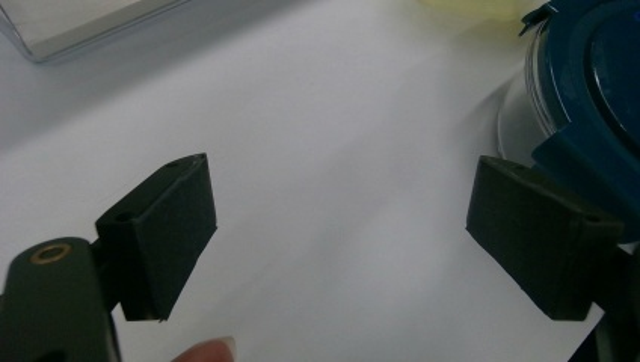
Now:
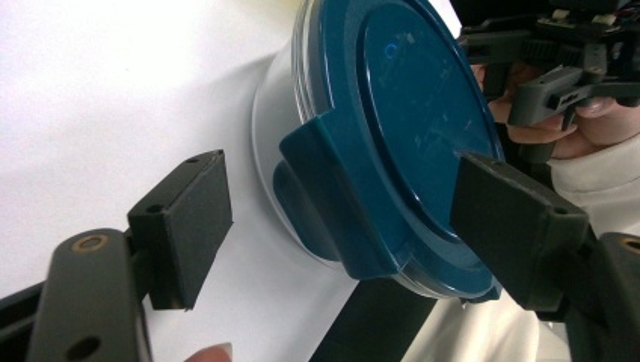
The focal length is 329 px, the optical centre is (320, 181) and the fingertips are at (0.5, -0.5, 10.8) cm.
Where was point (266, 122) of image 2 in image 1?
[511, 138]
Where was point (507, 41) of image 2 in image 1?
out of view
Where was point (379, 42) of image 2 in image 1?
[612, 53]
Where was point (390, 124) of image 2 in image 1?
[631, 122]
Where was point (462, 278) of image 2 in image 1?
out of view
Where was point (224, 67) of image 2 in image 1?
[468, 107]
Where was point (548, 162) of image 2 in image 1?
out of view
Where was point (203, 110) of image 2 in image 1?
[459, 142]
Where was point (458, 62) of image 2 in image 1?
out of view
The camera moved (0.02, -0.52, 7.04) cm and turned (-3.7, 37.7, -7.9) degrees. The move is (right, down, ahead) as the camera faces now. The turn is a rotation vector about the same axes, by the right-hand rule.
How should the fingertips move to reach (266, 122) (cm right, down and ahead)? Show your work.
Match in image 1: (511, 138)
Lens distortion: small, but the point shifts too little to triangulate reliably
Depth by eye: about 15.2 cm
Right of the camera = (x - centre x) * depth / focal length = (266 - 320) * 15.2 / 329 = -2.5 cm
Down from the camera = (y - centre y) * depth / focal length = (122 - 181) * 15.2 / 329 = -2.7 cm
Offset = (right, down, depth) - fingertips = (-2.5, -2.7, 15.2) - (0.5, -0.5, 10.8) = (-3.0, -2.2, 4.4) cm
Between the fingers? no
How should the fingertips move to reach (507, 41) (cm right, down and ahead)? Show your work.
Match in image 1: out of view, so can't triangulate
Depth by eye: about 21.7 cm
Right of the camera: about 12.5 cm
Down from the camera: about -9.3 cm
Offset = (right, down, depth) - fingertips = (12.5, -9.3, 21.7) - (0.5, -0.5, 10.8) = (12.0, -8.8, 10.9) cm
Between the fingers? no
